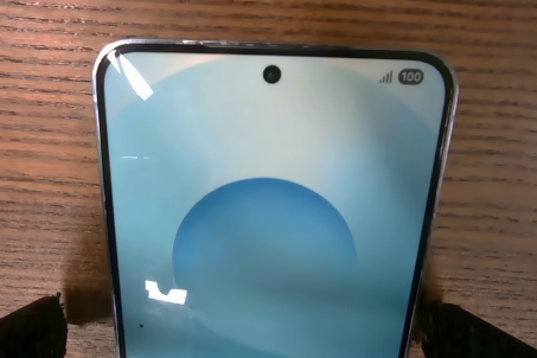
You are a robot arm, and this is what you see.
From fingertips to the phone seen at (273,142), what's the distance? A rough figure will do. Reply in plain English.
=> Approximately 0.05 m.
